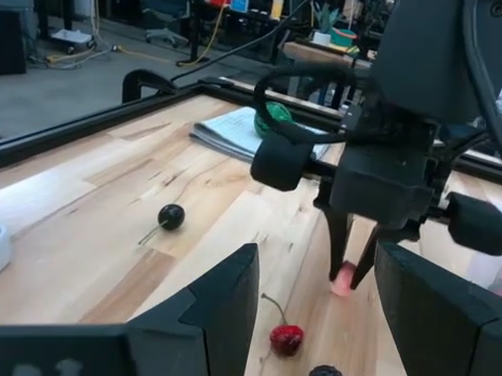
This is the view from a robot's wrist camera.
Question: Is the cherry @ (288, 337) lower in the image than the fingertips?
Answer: yes

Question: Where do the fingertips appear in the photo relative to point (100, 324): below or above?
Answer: above

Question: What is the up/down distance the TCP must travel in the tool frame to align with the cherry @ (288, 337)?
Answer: down: 119 mm

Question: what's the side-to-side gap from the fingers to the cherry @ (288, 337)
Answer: left: 7 mm

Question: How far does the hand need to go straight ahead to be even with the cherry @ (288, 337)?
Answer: 96 mm

